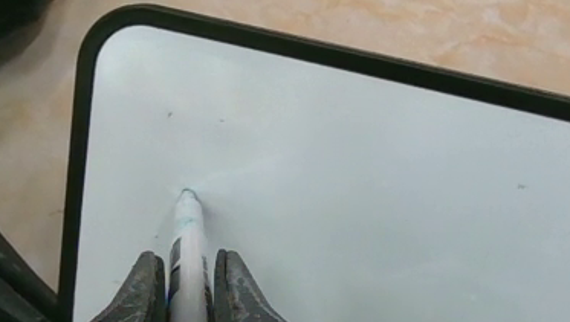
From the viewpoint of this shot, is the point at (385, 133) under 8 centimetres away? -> No.
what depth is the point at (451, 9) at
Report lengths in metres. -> 0.472 metres.
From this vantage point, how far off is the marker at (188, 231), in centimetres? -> 17.0 centimetres.
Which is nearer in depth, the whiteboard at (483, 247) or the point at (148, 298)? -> The point at (148, 298).
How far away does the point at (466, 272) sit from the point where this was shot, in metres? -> 0.183 metres.
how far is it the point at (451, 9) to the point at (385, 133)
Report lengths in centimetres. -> 32.1 centimetres.
